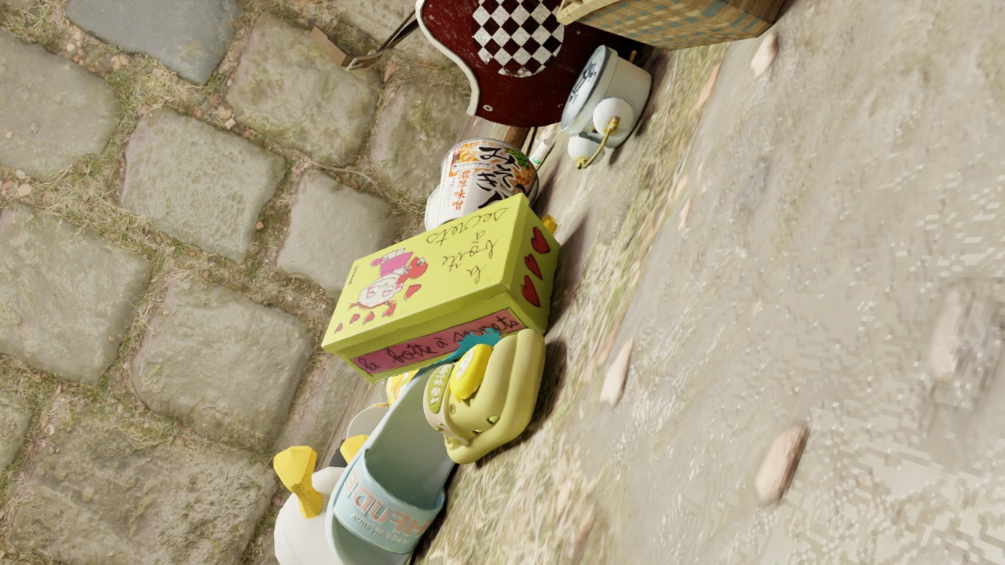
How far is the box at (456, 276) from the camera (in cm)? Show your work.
Opposite edges: (326, 328), (558, 263)
True size across the line of sight ≈ 23.2 cm
Size in the image = √((558 − 326)² + (328 − 263)²) = 241 px
Focal length ≈ 720 px
Distance from the camera = focal length × true size ÷ size in the image = 720 × 23.2 ÷ 241 = 69.3 cm
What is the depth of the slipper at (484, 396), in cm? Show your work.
Opposite edges: (425, 418), (545, 348)
True size across the line of sight ≈ 11.9 cm
Size in the image = √((545 − 425)² + (418 − 348)²) = 139 px
Distance from the camera = focal length × true size ÷ size in the image = 720 × 11.9 ÷ 139 = 61.6 cm
